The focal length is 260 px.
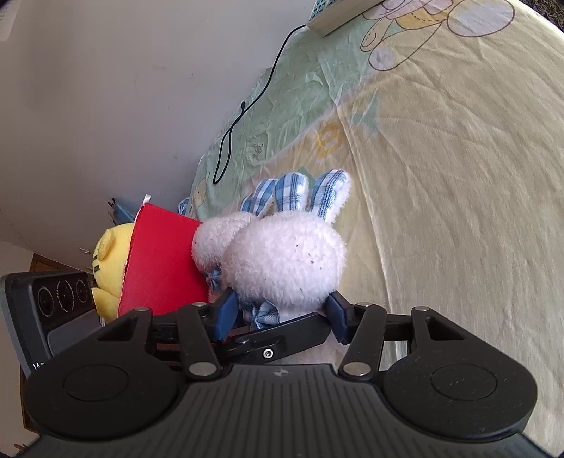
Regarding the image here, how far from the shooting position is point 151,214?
0.904ft

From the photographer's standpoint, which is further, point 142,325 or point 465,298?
point 465,298

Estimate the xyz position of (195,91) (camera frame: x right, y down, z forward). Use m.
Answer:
(-0.211, -0.335, 0.555)

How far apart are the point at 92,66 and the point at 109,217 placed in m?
0.87

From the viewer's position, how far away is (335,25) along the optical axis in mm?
287

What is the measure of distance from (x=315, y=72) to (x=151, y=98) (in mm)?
476

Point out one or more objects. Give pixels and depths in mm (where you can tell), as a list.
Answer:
- red box (162, 260): 267 mm
- yellow plush toy (105, 267): 232 mm
- sheet (458, 175): 121 mm
- checked bow tie (262, 313)

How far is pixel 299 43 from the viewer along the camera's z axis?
1.286 feet

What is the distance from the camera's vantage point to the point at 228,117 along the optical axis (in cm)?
63.1

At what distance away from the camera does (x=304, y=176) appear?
6.81 inches

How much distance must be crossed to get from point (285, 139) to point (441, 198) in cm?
22.7

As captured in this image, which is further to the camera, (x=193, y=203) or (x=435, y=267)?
(x=193, y=203)

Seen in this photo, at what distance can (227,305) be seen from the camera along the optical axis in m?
0.11

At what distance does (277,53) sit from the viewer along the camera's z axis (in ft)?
1.54

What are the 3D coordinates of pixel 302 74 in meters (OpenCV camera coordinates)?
(0.030, -0.225, 0.339)

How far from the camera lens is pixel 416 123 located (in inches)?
6.07

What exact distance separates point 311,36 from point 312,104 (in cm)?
19.8

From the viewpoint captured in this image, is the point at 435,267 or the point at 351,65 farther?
the point at 351,65
